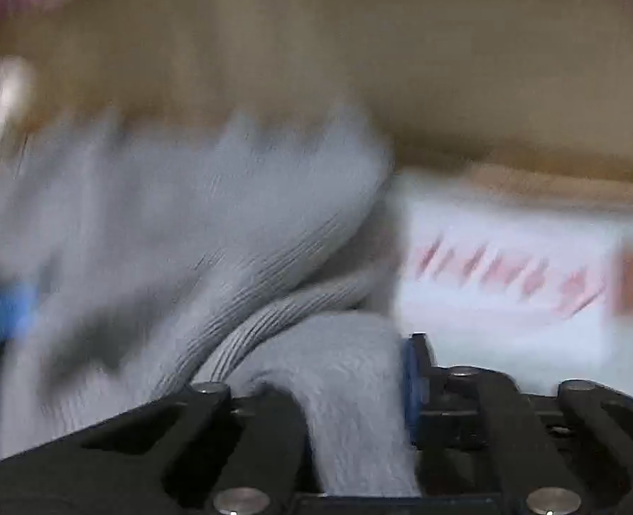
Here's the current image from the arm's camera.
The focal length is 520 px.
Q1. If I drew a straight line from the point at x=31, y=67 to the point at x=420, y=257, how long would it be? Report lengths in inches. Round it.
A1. Roughly 22in.

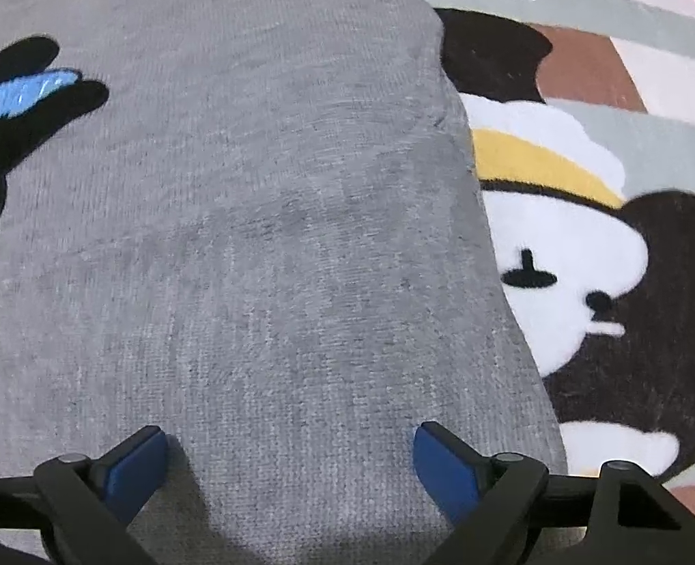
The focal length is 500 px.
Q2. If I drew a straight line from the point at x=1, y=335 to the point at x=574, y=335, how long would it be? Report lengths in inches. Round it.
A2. Roughly 9in.

